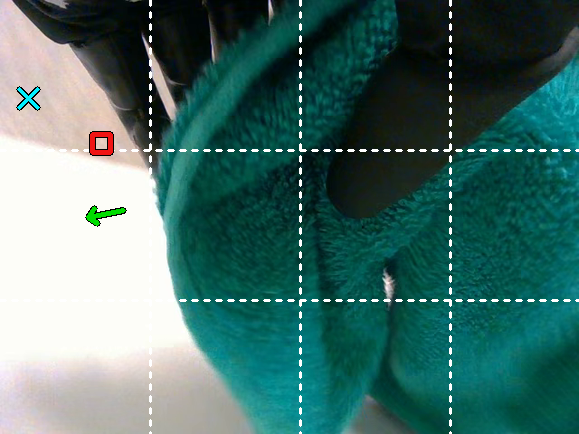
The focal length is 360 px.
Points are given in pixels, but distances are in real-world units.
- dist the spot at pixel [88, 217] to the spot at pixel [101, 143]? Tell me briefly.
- Roughly 270 mm in a straight line.
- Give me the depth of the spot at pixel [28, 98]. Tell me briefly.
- Approximately 520 mm.
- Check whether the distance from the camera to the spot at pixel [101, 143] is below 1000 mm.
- yep
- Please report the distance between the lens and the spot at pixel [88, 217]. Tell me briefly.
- Maybe 377 mm.
